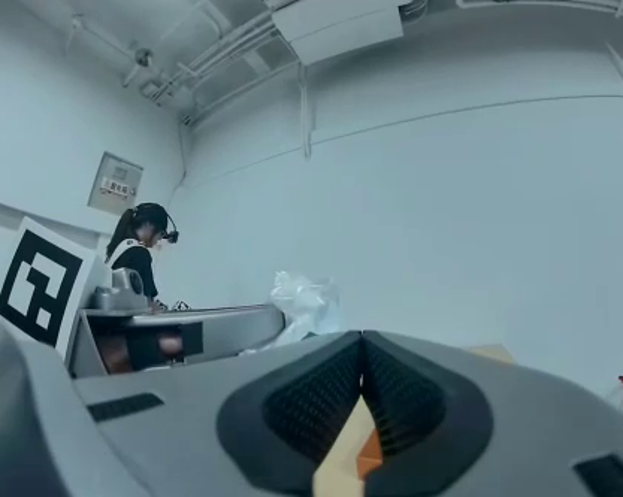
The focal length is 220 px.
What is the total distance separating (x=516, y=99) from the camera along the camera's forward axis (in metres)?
0.835

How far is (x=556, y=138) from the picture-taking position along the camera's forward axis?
0.706m

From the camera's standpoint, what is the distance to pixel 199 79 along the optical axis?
1.873 meters

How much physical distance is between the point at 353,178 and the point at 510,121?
105.2cm

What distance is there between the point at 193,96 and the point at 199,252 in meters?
1.690

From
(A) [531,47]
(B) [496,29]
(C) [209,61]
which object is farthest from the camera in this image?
(C) [209,61]

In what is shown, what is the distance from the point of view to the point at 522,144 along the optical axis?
2.711ft

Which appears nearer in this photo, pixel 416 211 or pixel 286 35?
pixel 416 211

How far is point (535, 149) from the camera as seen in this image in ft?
2.566

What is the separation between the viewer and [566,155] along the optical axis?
67.6 cm

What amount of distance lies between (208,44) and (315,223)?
202.8cm

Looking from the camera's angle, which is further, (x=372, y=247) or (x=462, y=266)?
(x=372, y=247)

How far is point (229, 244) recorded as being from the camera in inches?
73.23

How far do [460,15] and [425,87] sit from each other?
97.2cm

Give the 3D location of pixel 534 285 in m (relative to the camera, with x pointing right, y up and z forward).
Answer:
(1.041, -0.224, 0.767)

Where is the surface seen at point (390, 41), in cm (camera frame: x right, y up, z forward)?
(60.0, 177.5, 136.9)

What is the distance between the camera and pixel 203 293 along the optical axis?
1959 millimetres

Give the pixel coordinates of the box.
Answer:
(368, 454)
